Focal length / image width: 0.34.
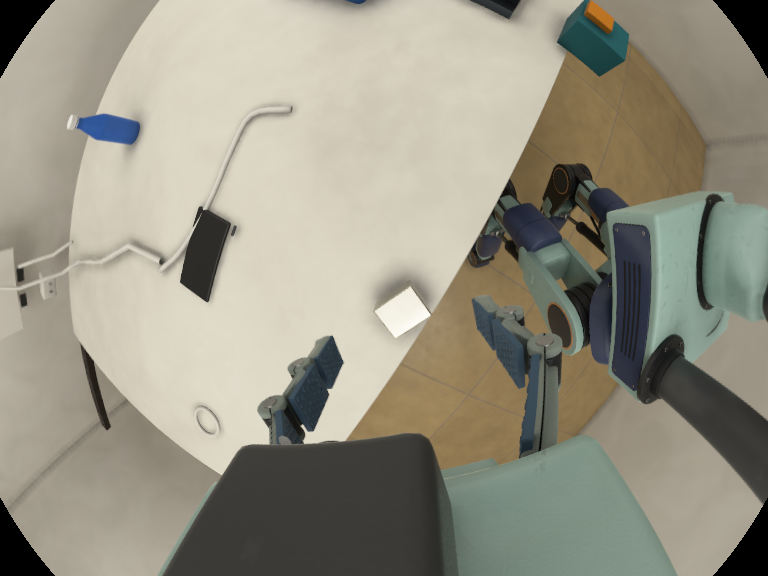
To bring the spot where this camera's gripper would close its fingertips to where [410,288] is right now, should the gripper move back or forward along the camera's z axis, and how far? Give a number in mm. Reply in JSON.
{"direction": "forward", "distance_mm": 162}

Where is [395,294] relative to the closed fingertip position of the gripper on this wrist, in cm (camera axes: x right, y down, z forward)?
(0.1, -2.7, 17.0)

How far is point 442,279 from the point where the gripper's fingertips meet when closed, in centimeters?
20.9

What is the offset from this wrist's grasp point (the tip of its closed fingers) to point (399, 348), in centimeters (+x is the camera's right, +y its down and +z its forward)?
(1.0, 5.6, 22.2)

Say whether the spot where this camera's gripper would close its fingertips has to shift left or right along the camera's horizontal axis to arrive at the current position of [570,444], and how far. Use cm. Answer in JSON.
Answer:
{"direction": "right", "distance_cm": 2.2}

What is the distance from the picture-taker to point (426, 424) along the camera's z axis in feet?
4.30

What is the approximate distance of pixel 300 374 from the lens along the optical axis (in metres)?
0.14

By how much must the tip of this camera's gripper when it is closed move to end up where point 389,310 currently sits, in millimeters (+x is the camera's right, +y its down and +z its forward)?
(-7, -6, 171)

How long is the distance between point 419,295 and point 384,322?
58 mm

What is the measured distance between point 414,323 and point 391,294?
0.05 m

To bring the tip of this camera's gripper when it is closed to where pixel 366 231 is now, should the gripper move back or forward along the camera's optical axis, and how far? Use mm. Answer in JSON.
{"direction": "forward", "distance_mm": 182}

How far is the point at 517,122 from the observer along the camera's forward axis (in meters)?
0.29

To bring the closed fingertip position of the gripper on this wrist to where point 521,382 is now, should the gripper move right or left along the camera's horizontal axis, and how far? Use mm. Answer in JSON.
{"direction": "right", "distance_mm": 50}

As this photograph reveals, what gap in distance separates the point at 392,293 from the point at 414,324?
5.1cm

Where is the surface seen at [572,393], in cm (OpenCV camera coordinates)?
(114.2, 63.9, 122.3)

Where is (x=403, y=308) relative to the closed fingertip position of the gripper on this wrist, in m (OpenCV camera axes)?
(0.011, -0.009, 0.169)

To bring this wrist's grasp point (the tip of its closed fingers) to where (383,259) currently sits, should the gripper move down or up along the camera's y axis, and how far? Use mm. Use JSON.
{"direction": "up", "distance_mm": 74}

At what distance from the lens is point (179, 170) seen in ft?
1.11

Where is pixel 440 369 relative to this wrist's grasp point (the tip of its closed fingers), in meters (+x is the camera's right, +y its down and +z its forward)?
(0.260, 0.359, 1.048)

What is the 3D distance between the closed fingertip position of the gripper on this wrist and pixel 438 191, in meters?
0.24
